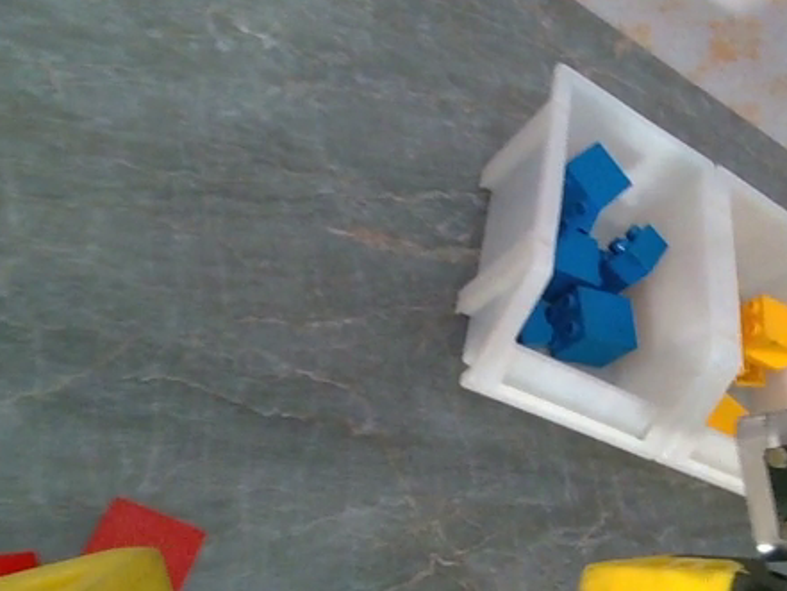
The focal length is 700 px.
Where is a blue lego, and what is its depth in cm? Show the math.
Location: (634, 256)
Edge pixels: (602, 278), (659, 236)
Span in the image = √((659 - 602)² + (278 - 236)²) = 71 px
Real span ≈ 4.2 cm
Depth = focal length × real span / span in the image = 700 × 4.2 / 71 = 41.4 cm
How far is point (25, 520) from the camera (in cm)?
23.7
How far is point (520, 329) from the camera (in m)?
0.320
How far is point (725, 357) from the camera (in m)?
0.358
